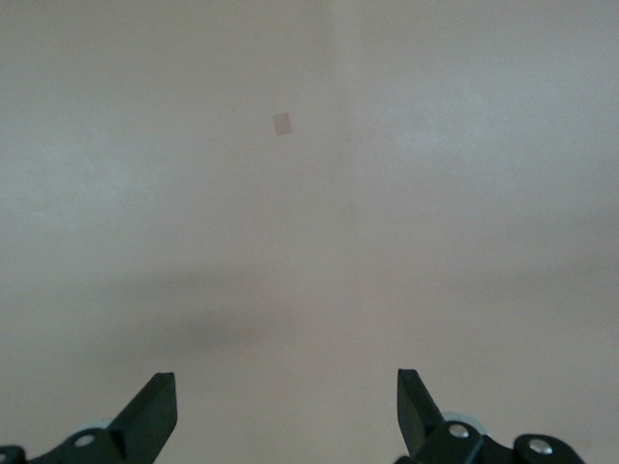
- camera to pixel (548, 191) distance pls
Tell me briefly.
- From the lens, pixel (548, 191) is about 56.4 centimetres away.
- Depth of pixel (447, 68) from the viewer? Tell me briefly.
- Pixel (447, 68) is at a depth of 54.3 centimetres.
- What's the depth to pixel (574, 412)? Tell me briefly.
- Pixel (574, 412) is at a depth of 60.6 centimetres.
- How far is pixel (548, 191) away from pixel (574, 412)? Tell me briefly.
- Pixel (548, 191) and pixel (574, 412) sit about 36.4 centimetres from each other.
- Estimate depth: pixel (76, 49). Tell me briefly.
- In camera coordinates, pixel (76, 49) has a depth of 54.1 centimetres.
- Need depth of pixel (472, 85) from the camera. Tell me briefly.
- The distance between the lens and pixel (472, 85) is 54.6 centimetres.
- Compute the depth of pixel (560, 280) in camera coordinates. Tell me briefly.
- Looking through the camera, pixel (560, 280) is about 58.0 centimetres away.
